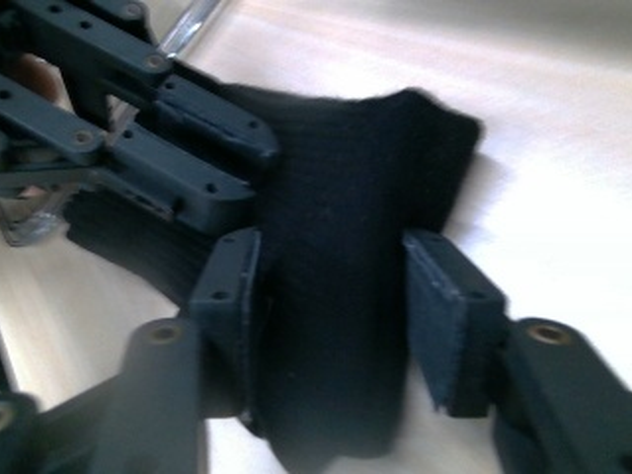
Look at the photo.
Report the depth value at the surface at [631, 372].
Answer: 3.4 in
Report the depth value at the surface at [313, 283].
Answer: 3.8 in
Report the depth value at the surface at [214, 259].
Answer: 3.3 in
